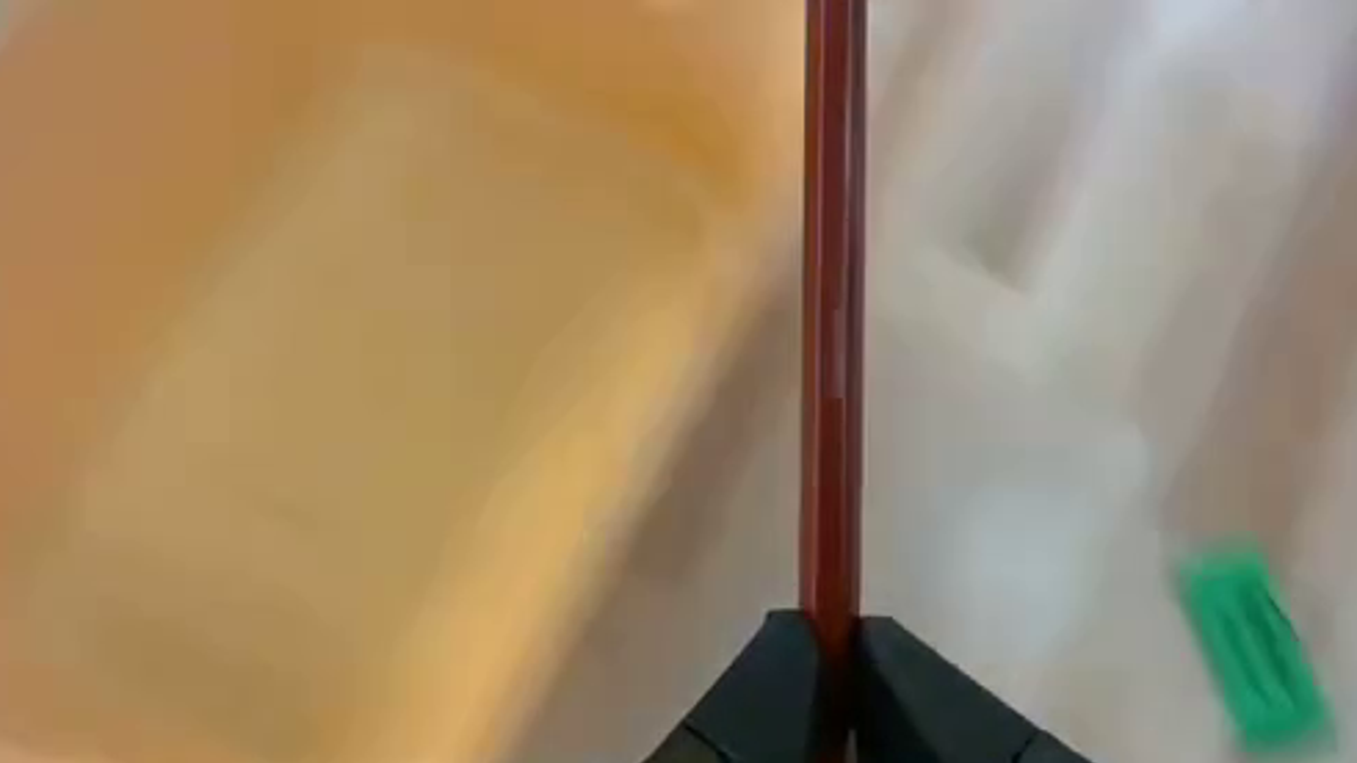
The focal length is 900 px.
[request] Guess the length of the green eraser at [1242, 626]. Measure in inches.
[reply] Probably 1.9 in.
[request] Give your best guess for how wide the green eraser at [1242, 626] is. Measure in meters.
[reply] It measures about 0.021 m.
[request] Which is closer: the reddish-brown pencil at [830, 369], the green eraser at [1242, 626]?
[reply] The reddish-brown pencil sits closer.
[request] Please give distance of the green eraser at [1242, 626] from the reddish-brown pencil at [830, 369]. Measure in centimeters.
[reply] Somewhere around 15.9 cm.
